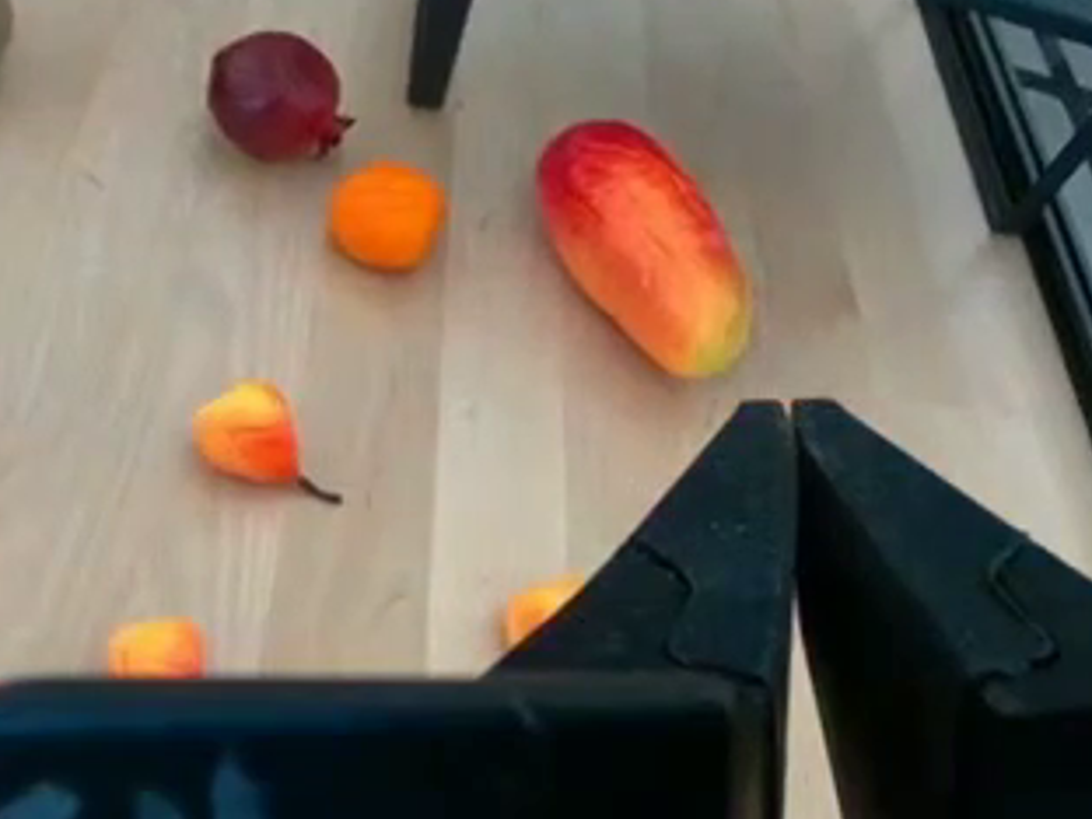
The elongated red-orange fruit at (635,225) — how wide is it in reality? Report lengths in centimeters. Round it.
6
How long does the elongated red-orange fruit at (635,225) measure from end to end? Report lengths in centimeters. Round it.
11
